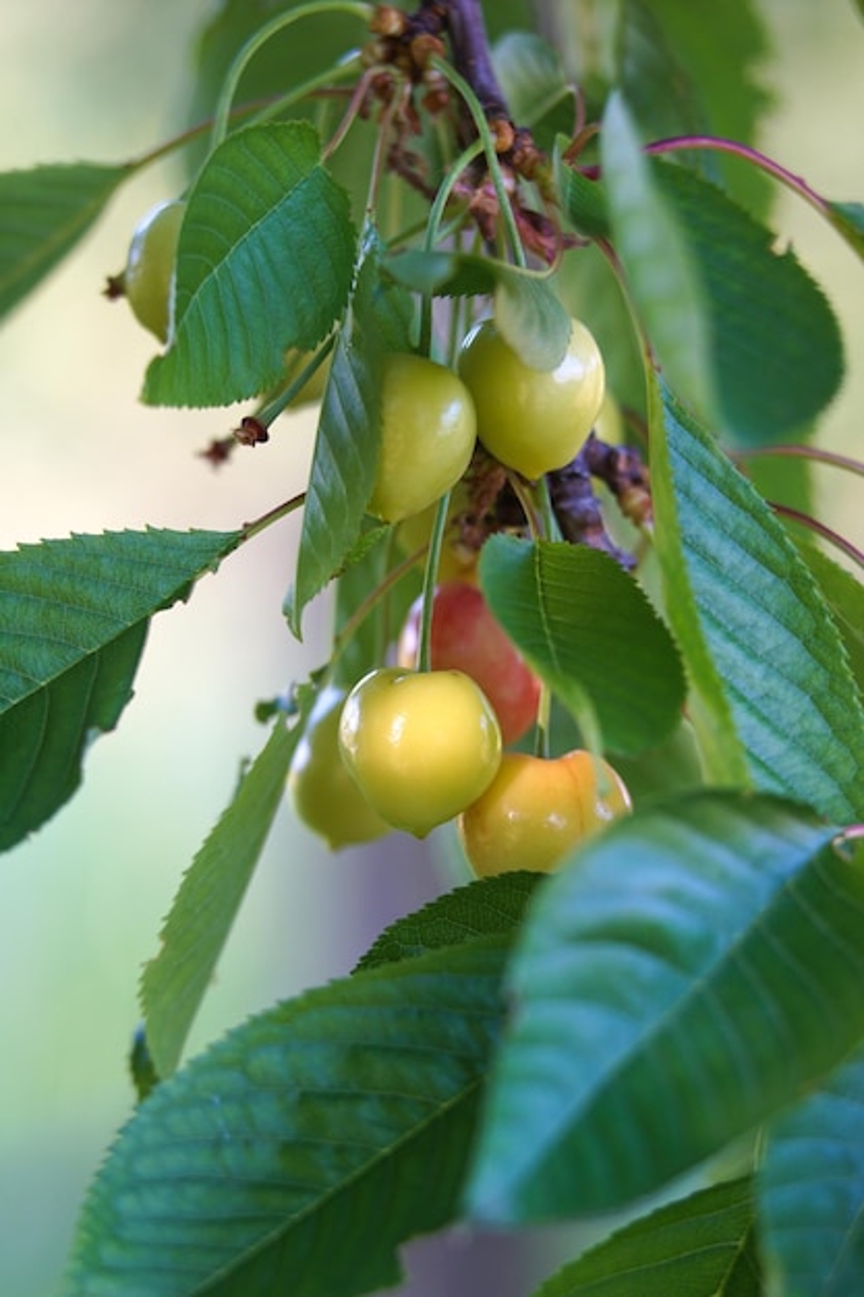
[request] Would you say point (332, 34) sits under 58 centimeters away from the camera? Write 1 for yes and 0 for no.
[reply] 1
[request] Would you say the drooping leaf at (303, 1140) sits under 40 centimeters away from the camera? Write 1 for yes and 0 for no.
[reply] 1
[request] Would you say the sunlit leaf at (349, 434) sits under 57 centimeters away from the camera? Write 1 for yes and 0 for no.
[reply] 1
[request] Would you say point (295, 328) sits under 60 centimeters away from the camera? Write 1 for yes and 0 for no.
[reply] 1
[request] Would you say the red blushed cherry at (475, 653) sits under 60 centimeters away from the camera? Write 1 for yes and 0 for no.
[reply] 1
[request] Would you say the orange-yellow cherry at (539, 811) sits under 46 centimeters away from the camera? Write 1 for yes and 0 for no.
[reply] 1
